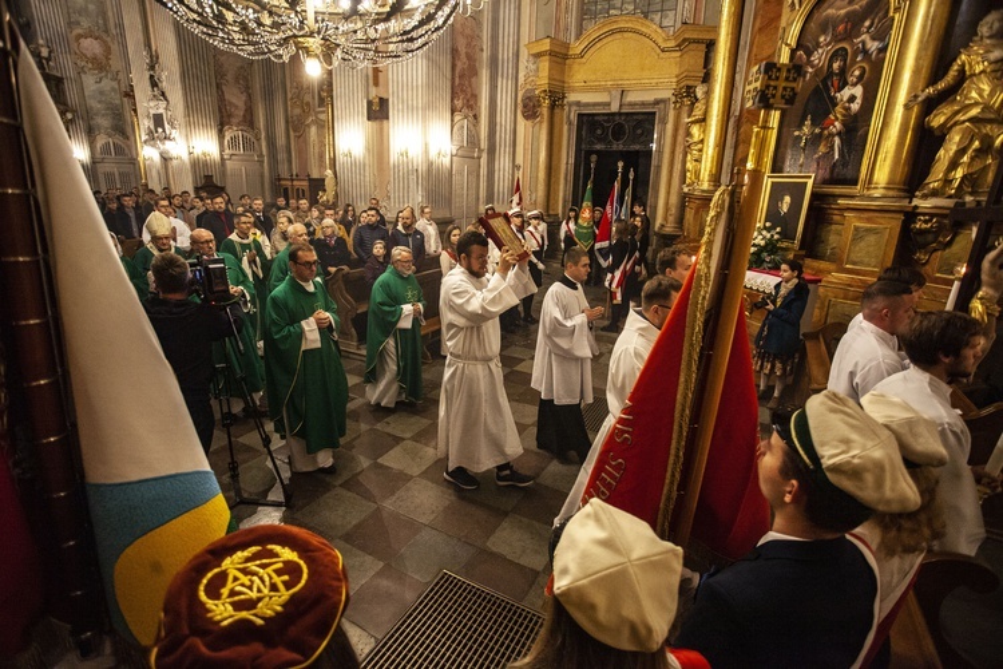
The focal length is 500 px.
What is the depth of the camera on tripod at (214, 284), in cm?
318.2
